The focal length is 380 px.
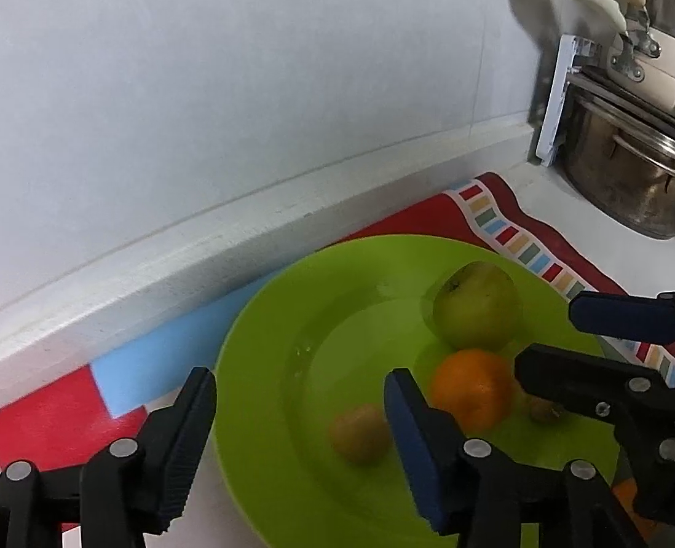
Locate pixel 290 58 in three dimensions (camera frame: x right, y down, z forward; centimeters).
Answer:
(-2.3, -11.8, 18.1)

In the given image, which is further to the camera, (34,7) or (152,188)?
(152,188)

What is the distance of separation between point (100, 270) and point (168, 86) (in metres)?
0.10

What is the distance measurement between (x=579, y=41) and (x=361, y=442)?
1.452ft

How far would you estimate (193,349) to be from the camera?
0.20m

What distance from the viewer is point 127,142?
152 mm

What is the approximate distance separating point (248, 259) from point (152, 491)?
169mm

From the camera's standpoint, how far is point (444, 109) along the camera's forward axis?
0.29m

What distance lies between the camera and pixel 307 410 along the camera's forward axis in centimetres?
17.7

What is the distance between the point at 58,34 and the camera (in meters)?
0.10

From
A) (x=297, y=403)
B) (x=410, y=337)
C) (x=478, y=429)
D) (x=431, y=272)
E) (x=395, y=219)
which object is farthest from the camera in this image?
(x=395, y=219)

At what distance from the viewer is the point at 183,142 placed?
172 mm

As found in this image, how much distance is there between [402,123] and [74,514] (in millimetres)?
289

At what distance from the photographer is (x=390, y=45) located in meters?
0.22

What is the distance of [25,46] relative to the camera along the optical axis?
9.2cm

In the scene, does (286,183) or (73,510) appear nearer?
(73,510)

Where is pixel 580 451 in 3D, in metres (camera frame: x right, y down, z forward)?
(0.129, 0.090, 0.150)

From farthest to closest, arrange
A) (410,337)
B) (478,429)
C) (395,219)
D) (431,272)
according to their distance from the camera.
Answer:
(395,219) → (431,272) → (410,337) → (478,429)

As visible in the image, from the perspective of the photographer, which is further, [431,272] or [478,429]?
[431,272]

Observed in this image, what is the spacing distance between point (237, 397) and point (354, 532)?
82mm

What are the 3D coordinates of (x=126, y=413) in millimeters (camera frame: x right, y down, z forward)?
(-110, 74, 168)

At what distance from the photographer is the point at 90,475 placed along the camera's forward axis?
5.8cm

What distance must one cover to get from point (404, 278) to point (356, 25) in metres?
0.16
